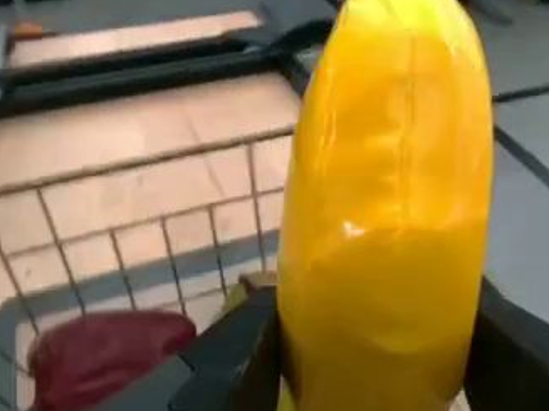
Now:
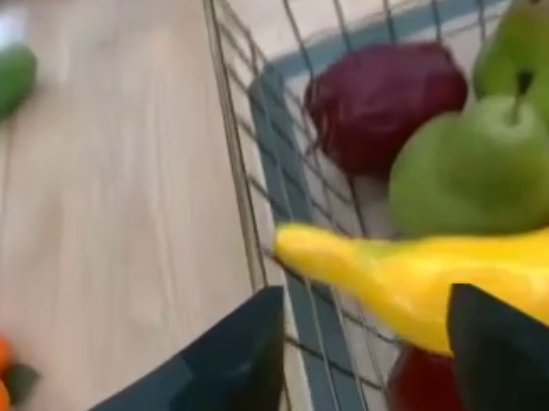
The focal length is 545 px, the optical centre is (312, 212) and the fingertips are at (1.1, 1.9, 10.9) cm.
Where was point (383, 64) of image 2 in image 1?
[115, 331]
